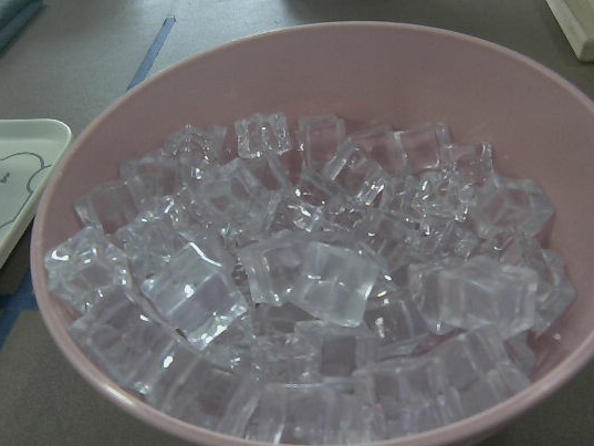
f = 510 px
> Work out which of point (518, 76) and point (429, 134) is closer to the camera.
point (518, 76)
> between point (199, 258) and point (455, 380) which is further from camera
point (199, 258)
> Estimate the distance between the camera and point (289, 278). Report lengths in m.
0.184
> What distance is point (137, 211) from the camera at in m?
0.209
> Point (455, 380) to point (289, 278), how far in m?
0.066
> Estimate depth: point (42, 418). Report lengths in m.
0.231
